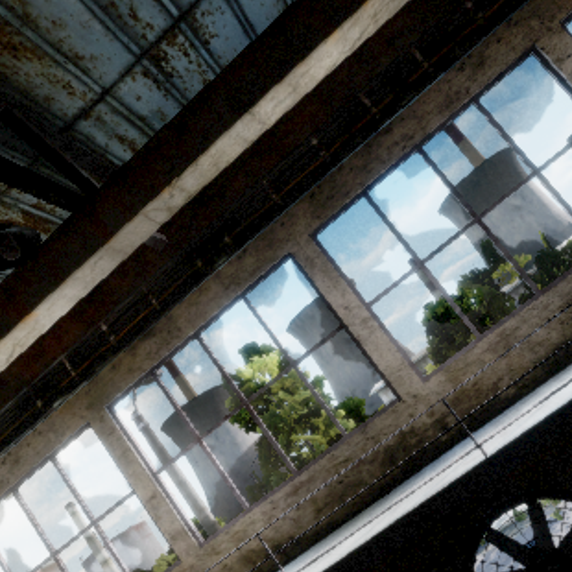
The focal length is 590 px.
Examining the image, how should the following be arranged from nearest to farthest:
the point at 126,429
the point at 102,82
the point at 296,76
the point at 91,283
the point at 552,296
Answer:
the point at 296,76 → the point at 91,283 → the point at 102,82 → the point at 552,296 → the point at 126,429

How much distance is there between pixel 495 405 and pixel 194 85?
18.1 feet

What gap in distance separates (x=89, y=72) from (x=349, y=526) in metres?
5.99

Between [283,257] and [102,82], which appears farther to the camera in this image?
[283,257]

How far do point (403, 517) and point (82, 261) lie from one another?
3944mm

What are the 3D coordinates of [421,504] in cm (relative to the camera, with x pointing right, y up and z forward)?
(127, -205, 522)

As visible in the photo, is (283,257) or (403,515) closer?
(403,515)

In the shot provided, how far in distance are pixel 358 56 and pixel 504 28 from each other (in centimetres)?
190

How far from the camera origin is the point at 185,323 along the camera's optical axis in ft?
29.1

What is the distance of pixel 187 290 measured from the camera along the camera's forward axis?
884 centimetres

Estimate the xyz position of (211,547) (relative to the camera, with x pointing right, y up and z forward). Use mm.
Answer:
(-1103, -3870, 8235)

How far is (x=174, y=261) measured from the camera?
29.4 ft

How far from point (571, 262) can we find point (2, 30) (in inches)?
824

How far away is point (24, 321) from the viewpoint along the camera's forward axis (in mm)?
6048

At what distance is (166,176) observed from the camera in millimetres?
5773

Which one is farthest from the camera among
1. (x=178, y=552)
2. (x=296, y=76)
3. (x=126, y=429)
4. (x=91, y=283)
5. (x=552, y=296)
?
(x=126, y=429)

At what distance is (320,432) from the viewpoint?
2660 centimetres

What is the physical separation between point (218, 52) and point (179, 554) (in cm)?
682

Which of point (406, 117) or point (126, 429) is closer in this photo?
point (406, 117)

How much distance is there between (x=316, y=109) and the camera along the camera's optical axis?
346 inches

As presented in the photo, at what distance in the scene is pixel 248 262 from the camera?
8.72m

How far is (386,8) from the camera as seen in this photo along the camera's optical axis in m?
5.74

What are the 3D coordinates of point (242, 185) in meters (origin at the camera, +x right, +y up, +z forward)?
(-0.61, 1.38, 8.92)
